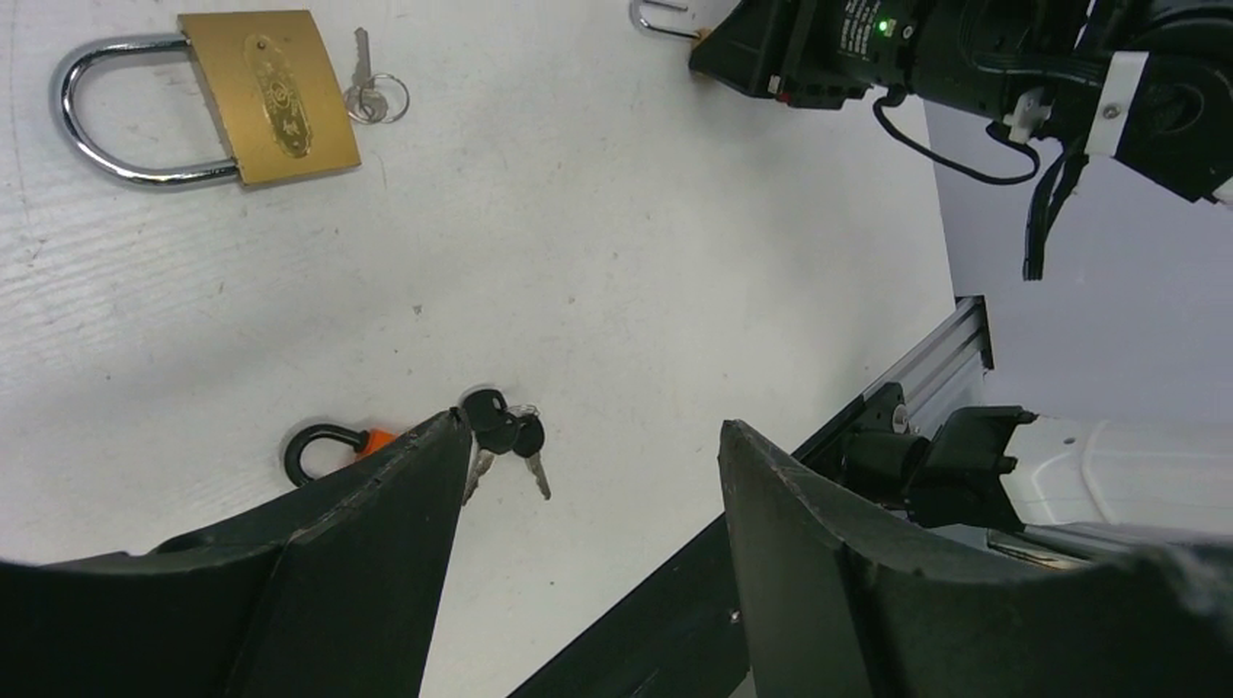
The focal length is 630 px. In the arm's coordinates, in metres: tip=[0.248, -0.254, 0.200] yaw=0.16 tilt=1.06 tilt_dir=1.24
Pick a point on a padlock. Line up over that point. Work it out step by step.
Padlock: pixel (259, 54)
Going straight down, the gripper lands at: (346, 388)
Offset right in the image ≈ -0.040 m
Offset up in the image ≈ 0.138 m
Image right, in the arm's axes = (cos(yaw), sin(yaw)) = (cos(0.16), sin(0.16)) = (0.987, 0.159)
Image up, in the arm's axes = (-sin(yaw), cos(yaw)) = (-0.159, 0.987)
Move = offset right × image right + offset up × image up = -0.040 × (0.987, 0.159) + 0.138 × (-0.159, 0.987) = (-0.061, 0.130) m
New position = tip + move = (0.248, -0.254) + (-0.061, 0.130) = (0.187, -0.124) m
Length of the move = √((-0.061)² + 0.130²) = 0.144 m
Lined up before moving (within 0.02 m)? 0.144 ≥ 0.02, so no
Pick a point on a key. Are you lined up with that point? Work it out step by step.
Key: pixel (528, 444)
Going straight down, the gripper lands at: (346, 388)
Offset right in the image ≈ 0.098 m
Offset up in the image ≈ -0.035 m
Image right, in the arm's axes = (cos(yaw), sin(yaw)) = (cos(0.16), sin(0.16)) = (0.987, 0.159)
Image up, in the arm's axes = (-sin(yaw), cos(yaw)) = (-0.159, 0.987)
Move = offset right × image right + offset up × image up = 0.098 × (0.987, 0.159) + (-0.035) × (-0.159, 0.987) = (0.102, -0.019) m
New position = tip + move = (0.248, -0.254) + (0.102, -0.019) = (0.350, -0.273) m
Length of the move = √(0.102² + (-0.019)²) = 0.104 m
Lined up (within 0.02 m)? 0.104 ≥ 0.02, so no
